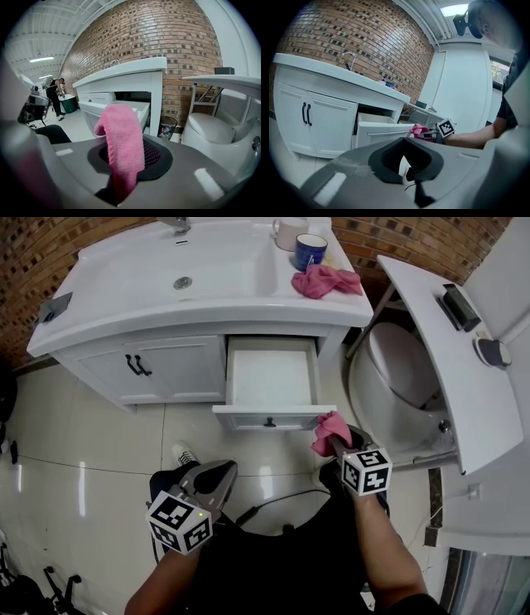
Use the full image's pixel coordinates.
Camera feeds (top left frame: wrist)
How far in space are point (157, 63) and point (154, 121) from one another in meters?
0.285

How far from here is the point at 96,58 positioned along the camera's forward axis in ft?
3.005

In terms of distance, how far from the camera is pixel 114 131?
0.224 feet

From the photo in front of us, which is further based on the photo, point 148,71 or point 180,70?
point 180,70

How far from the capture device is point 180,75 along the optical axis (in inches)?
20.86

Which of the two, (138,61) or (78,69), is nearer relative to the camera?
(138,61)

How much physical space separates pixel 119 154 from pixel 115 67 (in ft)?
1.133

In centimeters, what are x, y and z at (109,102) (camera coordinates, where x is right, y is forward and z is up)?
(-16.5, 44.3, 0.8)

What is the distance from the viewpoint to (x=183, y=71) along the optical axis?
1.636 ft

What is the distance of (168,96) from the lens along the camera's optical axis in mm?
664

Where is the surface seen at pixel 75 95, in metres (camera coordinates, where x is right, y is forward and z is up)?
(-2.050, 1.804, 0.293)

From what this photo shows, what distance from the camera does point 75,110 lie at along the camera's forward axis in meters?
1.835

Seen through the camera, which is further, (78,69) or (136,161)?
(78,69)

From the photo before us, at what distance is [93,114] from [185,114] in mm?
925

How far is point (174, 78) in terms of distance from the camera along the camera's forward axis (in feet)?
1.869

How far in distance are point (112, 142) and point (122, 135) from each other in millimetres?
14

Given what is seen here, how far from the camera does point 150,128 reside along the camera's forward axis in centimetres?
34.7
